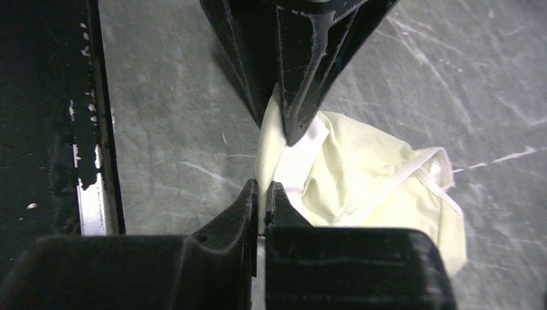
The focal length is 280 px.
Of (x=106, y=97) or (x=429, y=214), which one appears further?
(x=429, y=214)

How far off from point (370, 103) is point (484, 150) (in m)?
0.15

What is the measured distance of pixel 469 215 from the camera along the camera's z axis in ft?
0.81

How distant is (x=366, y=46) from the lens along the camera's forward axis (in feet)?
0.77

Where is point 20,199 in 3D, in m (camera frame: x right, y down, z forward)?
(-0.108, 0.019, 0.116)

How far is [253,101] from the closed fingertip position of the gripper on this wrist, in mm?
50

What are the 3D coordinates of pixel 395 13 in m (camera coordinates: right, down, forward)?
(0.111, -0.133, 0.263)

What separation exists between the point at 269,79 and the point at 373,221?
119mm

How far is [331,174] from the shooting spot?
0.19 meters

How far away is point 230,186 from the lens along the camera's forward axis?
0.518 ft

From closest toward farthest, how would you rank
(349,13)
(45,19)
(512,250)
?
(349,13), (45,19), (512,250)

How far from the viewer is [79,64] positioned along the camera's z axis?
136 millimetres

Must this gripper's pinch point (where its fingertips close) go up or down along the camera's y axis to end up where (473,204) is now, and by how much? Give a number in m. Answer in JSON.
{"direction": "down", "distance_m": 0.028}

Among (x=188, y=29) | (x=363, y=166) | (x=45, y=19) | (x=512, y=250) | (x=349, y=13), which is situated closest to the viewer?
(x=349, y=13)

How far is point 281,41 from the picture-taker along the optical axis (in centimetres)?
11.0

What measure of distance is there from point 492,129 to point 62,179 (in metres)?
0.37

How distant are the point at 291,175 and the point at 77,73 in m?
0.12

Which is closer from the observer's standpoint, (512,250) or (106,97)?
(106,97)

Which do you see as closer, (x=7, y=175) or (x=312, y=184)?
(x=7, y=175)

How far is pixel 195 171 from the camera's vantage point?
5.95 inches

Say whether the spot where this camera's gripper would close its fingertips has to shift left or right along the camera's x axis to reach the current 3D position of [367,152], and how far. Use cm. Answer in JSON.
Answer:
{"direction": "right", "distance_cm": 7.0}

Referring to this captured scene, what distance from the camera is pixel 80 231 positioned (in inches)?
4.83

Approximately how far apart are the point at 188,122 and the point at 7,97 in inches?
3.01

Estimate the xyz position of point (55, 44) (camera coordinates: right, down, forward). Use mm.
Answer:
(-108, -53, 133)

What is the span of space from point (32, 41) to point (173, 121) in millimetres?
71

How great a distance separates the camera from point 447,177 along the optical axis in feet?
0.77

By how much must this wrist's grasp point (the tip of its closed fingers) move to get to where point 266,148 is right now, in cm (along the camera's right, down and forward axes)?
(-0.1, -2.1, 0.6)
